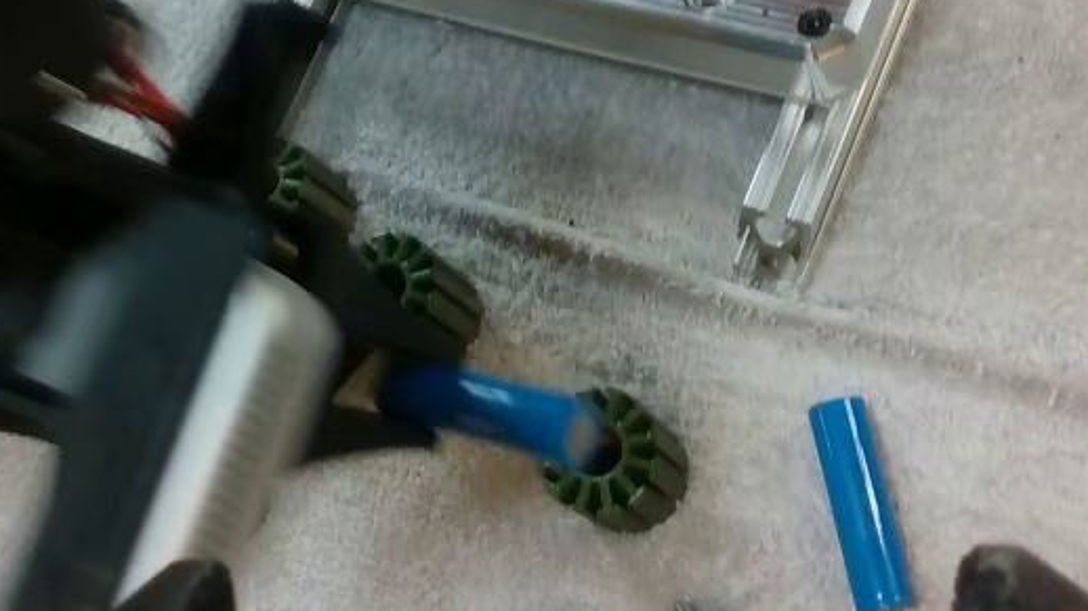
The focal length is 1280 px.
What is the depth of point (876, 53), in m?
0.42
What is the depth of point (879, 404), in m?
0.41
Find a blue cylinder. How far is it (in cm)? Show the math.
Pixel: (847, 446)
Edges: (832, 513), (889, 499)
Span in pixels = √((889 - 832)² + (513 - 499)²) = 59 px
Actual span ≈ 1.8 cm
Distance from the camera = focal length · actual span / span in pixels = 1280 · 1.8 / 59 = 39.1 cm
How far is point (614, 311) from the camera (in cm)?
45.3
